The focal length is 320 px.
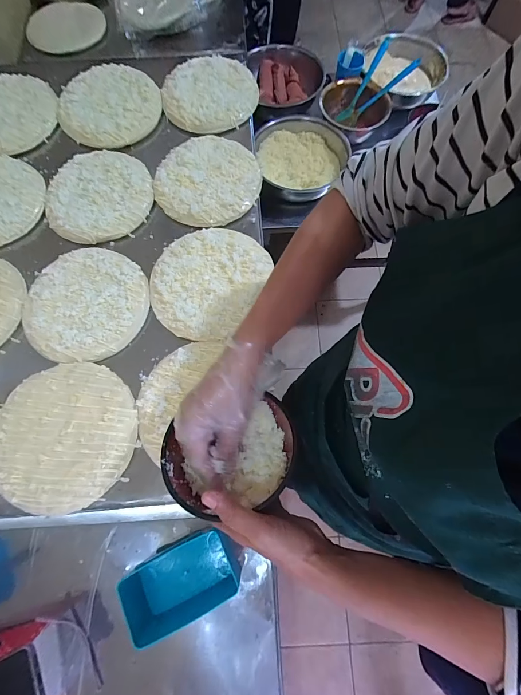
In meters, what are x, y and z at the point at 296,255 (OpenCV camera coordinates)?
(0.036, -0.092, 0.322)

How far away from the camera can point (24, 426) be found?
45.2 centimetres

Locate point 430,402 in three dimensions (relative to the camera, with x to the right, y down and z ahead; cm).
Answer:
(11.7, 3.8, 22.1)

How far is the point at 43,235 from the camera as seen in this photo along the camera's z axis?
0.61m

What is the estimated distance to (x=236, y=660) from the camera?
0.44 m

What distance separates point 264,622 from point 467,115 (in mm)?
603

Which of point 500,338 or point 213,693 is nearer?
point 500,338

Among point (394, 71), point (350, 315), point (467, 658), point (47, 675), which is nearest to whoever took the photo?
point (467, 658)

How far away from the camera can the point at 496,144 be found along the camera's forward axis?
0.670 feet

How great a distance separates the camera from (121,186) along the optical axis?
60.2cm

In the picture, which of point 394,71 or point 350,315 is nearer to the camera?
point 394,71

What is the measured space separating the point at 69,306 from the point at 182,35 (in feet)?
2.85

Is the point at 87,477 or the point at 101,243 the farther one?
the point at 101,243

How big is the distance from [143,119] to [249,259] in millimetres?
401

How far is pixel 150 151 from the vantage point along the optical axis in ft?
2.10

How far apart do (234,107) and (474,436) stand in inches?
28.91

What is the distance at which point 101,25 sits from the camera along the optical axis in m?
0.88

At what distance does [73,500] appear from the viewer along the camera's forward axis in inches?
16.69

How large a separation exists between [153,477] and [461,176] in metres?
0.48

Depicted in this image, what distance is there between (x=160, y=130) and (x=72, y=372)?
52.6cm

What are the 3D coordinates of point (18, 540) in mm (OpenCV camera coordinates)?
(-402, 320, 534)

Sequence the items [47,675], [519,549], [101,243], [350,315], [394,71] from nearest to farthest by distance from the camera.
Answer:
[519,549] < [47,675] < [101,243] < [394,71] < [350,315]

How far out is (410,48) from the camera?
98.6cm
